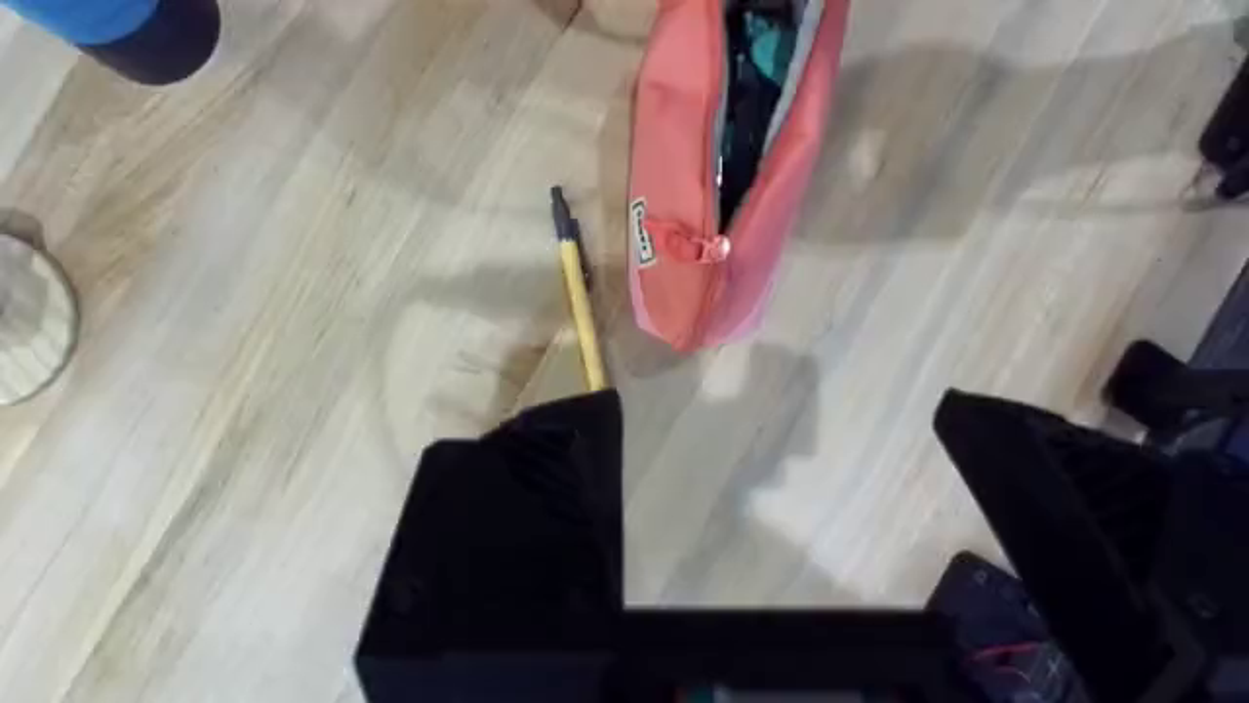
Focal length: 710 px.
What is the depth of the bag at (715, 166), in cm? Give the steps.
Actual size ~ 9.4 cm
Edge pixels: (633, 151), (806, 183)
Size in pixels = sqrt((806 - 633)**2 + (183 - 151)**2) = 176 px
Depth = focal length * actual size / size in pixels = 710 * 9.4 / 176 = 37.9 cm
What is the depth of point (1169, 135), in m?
0.457
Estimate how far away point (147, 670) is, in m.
0.420
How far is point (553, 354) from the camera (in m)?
0.433
